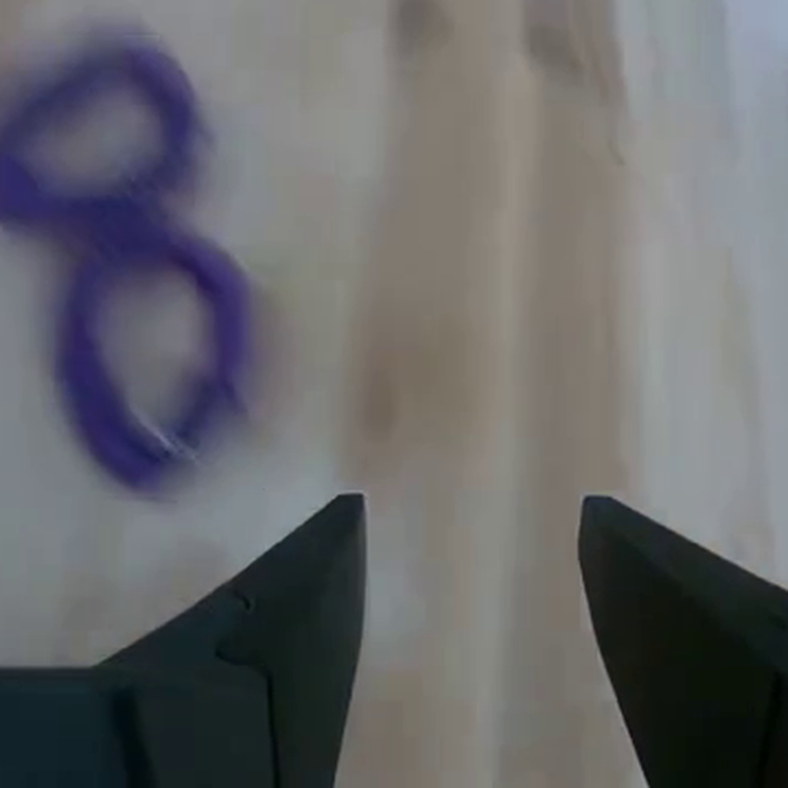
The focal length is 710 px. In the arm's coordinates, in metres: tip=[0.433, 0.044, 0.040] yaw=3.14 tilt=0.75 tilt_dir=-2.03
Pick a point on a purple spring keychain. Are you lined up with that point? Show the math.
Purple spring keychain: pixel (130, 239)
Spot straight below the gripper: (363, 549)
Offset right in the image ≈ -0.055 m
Offset up in the image ≈ 0.063 m
Image right, in the arm's axes = (cos(yaw), sin(yaw)) = (cos(3.14), sin(3.14)) = (-1.000, 0.002)
Image up, in the arm's axes = (-sin(yaw), cos(yaw)) = (-0.002, -1.000)
Move = offset right × image right + offset up × image up = -0.055 × (-1.000, 0.002) + 0.063 × (-0.002, -1.000) = (0.055, -0.063) m
Target = tip + move = (0.433, 0.044) + (0.055, -0.063) = (0.488, -0.019) m
Distance to move = √(0.055² + (-0.063)²) = 0.084 m
Lined up (within 0.02 m)? 0.084 ≥ 0.02, so no
